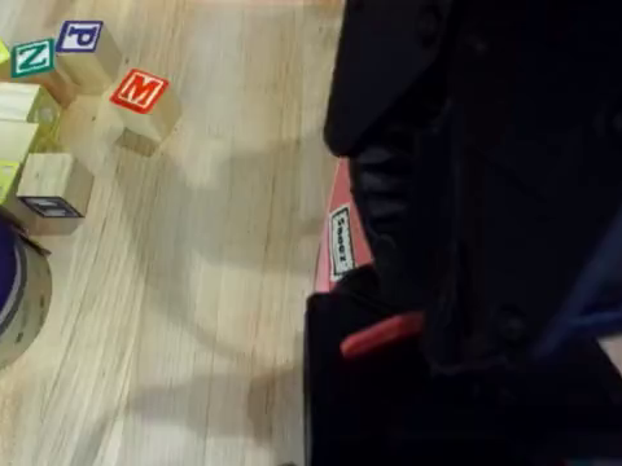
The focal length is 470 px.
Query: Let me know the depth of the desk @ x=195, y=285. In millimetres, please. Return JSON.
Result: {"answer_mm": 278}
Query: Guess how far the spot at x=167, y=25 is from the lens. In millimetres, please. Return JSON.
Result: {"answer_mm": 362}
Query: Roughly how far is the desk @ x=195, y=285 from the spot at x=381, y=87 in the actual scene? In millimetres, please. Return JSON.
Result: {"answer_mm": 185}
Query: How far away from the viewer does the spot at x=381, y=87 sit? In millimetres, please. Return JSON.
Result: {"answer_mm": 131}
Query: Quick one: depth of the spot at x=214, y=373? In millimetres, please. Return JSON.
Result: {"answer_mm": 257}
